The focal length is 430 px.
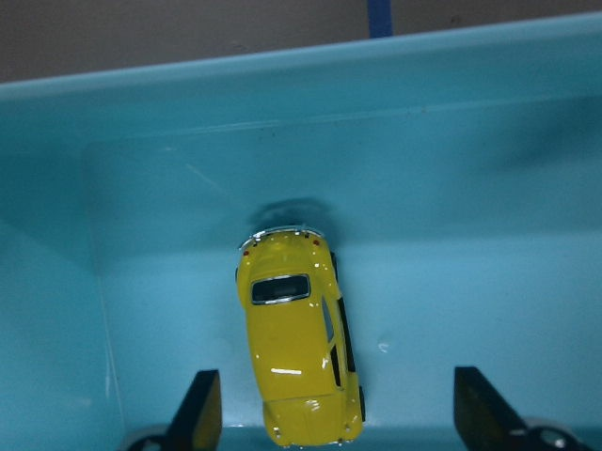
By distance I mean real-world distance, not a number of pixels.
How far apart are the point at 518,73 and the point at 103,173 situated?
18.6 cm

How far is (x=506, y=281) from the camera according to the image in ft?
0.660

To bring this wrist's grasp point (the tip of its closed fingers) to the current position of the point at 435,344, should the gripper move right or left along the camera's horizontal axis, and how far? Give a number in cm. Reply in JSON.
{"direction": "right", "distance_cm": 5.2}

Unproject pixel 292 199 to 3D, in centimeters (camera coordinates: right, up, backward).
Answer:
(-0.7, 1.1, -20.5)

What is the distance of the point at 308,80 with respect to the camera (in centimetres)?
11.8

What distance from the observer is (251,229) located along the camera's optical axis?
0.211 metres

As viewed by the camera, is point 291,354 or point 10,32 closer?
point 291,354

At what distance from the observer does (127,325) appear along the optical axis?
23.3 centimetres

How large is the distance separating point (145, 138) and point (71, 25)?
6.6cm

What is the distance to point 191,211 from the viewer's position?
0.213 meters

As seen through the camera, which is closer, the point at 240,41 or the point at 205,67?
the point at 205,67

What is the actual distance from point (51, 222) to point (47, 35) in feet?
0.308

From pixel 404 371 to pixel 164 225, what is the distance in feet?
0.461

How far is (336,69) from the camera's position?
10.9 cm

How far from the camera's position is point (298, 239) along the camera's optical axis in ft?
0.626

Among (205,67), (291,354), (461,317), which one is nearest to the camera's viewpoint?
(205,67)

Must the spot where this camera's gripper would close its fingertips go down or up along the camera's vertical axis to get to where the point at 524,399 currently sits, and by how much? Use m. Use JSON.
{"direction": "down", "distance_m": 0.026}

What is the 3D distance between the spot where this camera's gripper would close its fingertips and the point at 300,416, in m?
0.049

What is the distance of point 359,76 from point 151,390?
0.671 feet

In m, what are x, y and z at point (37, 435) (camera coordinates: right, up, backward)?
(-0.119, -0.094, -0.190)

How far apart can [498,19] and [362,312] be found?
5.65 inches

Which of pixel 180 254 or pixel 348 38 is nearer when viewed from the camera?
pixel 348 38

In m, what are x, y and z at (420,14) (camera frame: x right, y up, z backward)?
(0.049, 0.089, -0.186)

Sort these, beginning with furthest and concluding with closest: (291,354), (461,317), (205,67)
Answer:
(461,317) → (291,354) → (205,67)

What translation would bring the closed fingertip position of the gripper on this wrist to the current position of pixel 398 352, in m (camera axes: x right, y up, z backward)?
(0.035, -0.005, -0.056)

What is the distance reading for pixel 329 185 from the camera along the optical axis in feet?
0.659

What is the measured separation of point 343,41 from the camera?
0.192m
